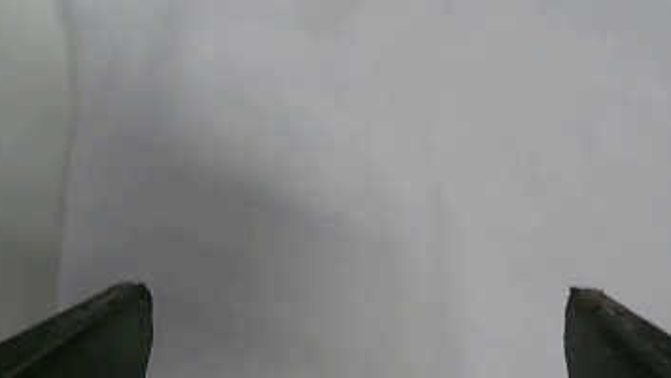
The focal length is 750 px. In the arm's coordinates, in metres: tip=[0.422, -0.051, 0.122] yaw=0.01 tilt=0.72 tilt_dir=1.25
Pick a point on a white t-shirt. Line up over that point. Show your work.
White t-shirt: pixel (452, 40)
Spot straight below the gripper: (279, 200)
Error right in the image: about 0.061 m
Error up in the image: about 0.053 m
Image right, in the arm's axes = (cos(yaw), sin(yaw)) = (cos(0.01), sin(0.01)) = (1.000, 0.010)
Image up, in the arm's axes = (-sin(yaw), cos(yaw)) = (-0.010, 1.000)
Move = error right * image right + error up * image up = 0.061 * (1.000, 0.010) + 0.053 * (-0.010, 1.000) = (0.060, 0.054) m
Target = tip + move = (0.422, -0.051) + (0.060, 0.054) = (0.482, 0.003) m
Distance to move = sqrt(0.060^2 + 0.054^2) = 0.081 m
Lined up before moving (within 0.02 m)? 0.081 >= 0.02, so no
